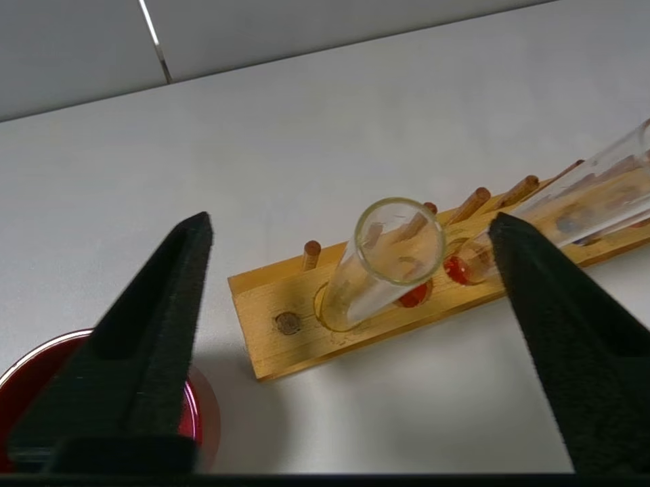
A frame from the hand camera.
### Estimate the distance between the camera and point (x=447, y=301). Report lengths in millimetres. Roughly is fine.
Approx. 181 millimetres

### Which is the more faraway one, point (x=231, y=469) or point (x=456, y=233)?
Point (x=231, y=469)

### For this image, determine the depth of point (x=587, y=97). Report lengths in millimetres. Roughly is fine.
Approx. 330 millimetres

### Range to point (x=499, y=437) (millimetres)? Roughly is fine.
Approx. 245 millimetres

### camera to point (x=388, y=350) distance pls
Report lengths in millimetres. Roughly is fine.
Approx. 257 millimetres

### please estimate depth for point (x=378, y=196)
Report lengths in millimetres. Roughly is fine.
Approx. 289 millimetres

